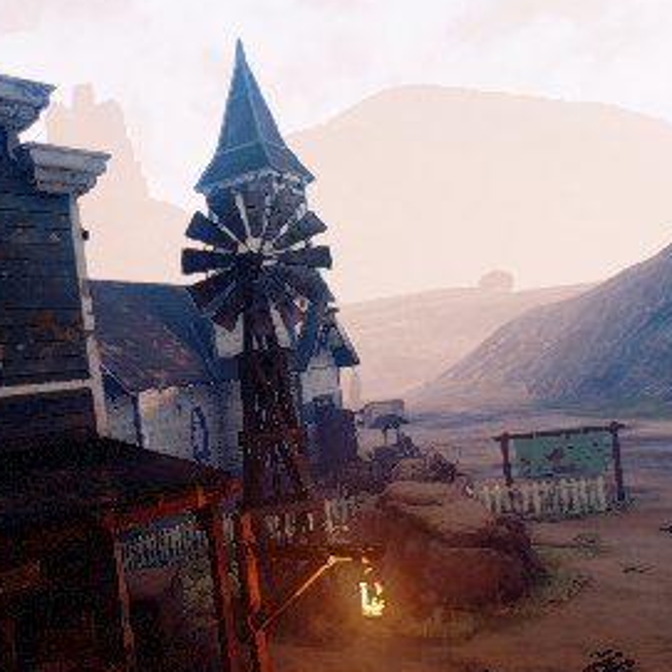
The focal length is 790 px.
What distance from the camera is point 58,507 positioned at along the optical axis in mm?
7366

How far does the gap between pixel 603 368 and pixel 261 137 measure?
4032 centimetres

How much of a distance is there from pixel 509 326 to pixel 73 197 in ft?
253

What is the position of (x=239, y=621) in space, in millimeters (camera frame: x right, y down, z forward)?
(-1934, 5750, 15466)

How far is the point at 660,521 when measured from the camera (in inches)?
859

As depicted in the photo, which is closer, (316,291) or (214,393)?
(316,291)

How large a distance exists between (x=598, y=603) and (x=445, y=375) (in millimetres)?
66854

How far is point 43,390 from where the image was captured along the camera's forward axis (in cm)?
979

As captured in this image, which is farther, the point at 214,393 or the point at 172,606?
the point at 214,393

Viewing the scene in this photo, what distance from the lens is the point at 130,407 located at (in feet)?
97.8

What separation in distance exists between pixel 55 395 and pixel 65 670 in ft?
11.5

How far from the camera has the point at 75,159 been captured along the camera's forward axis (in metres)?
10.4

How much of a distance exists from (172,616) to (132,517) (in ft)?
16.0

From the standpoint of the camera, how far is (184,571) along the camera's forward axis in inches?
754

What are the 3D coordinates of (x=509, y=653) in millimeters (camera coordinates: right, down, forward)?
(2686, 5097, 13082)

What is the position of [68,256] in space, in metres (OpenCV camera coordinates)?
(-3.64, -1.09, 10.45)

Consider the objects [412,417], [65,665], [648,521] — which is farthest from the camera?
[412,417]

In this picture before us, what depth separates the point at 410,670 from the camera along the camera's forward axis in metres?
12.4

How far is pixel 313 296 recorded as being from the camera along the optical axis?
49.5ft

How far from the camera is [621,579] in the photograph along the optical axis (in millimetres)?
16957

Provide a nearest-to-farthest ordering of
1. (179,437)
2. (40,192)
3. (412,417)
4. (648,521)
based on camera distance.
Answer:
(40,192), (648,521), (179,437), (412,417)

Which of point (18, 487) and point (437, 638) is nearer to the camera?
point (18, 487)

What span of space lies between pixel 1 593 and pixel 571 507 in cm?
2047
